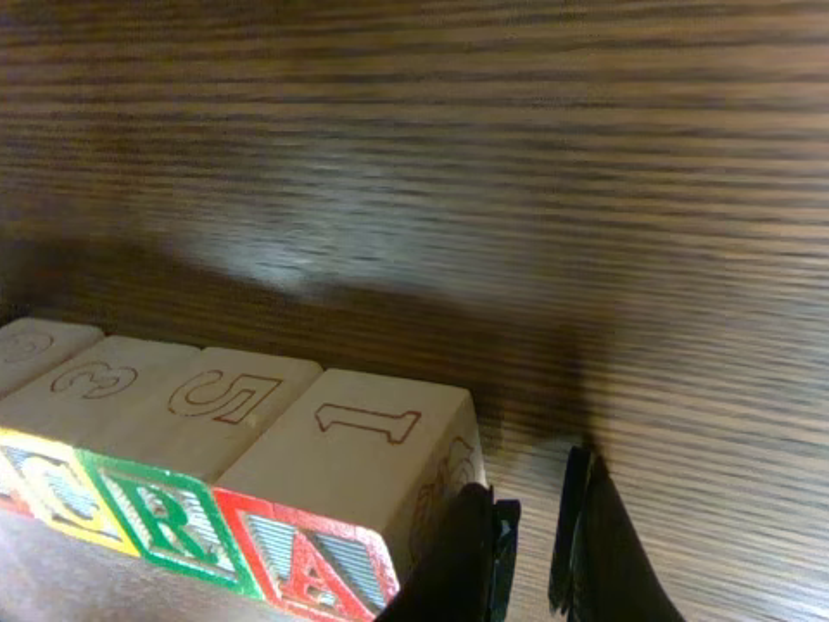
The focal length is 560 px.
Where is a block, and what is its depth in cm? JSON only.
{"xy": [337, 491], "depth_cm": 8.0}
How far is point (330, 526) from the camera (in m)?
0.078
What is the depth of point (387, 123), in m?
0.078
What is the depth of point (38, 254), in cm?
12.4
